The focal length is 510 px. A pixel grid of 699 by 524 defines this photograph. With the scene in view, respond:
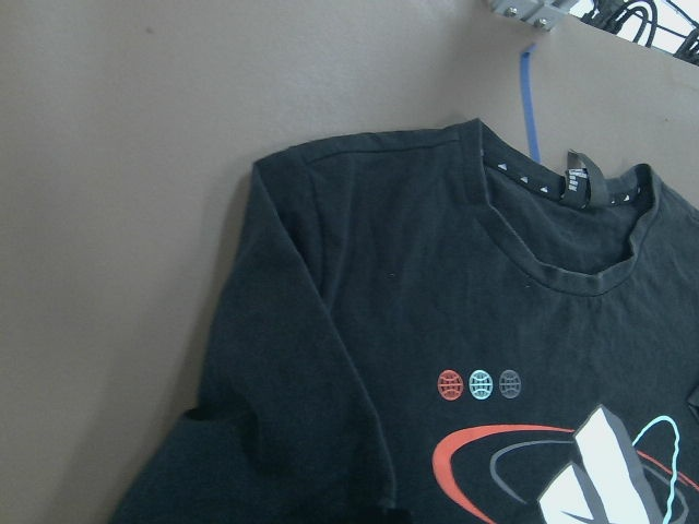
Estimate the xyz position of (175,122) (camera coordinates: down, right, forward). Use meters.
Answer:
(-0.076, -0.093, 0.271)

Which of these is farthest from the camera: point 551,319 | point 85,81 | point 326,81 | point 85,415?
point 551,319

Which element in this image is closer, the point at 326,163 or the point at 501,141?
the point at 326,163

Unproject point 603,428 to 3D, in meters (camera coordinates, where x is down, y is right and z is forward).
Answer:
(0.113, 0.176, 0.352)

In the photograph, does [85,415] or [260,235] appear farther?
[260,235]

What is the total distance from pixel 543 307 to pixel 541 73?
0.20 m

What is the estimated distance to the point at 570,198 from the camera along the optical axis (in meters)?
0.39

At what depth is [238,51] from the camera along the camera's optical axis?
29.8cm

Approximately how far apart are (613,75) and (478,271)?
0.27 meters

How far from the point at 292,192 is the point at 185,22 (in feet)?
0.38

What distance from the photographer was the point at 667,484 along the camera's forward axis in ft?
1.20

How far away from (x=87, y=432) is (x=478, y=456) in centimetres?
21.1

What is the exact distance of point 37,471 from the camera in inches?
8.25

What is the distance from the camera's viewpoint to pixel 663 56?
50.8cm

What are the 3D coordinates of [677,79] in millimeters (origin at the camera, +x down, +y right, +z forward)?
(-188, 331, 511)

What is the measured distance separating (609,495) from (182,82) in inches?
14.72

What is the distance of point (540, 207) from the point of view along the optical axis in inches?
14.74

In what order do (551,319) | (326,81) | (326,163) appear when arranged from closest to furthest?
(326,163) < (326,81) < (551,319)

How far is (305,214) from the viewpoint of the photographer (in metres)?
0.28

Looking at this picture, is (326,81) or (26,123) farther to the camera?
(326,81)

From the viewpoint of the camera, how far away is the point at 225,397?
23.8 cm

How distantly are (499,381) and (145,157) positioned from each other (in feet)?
0.80

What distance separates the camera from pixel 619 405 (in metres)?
0.36
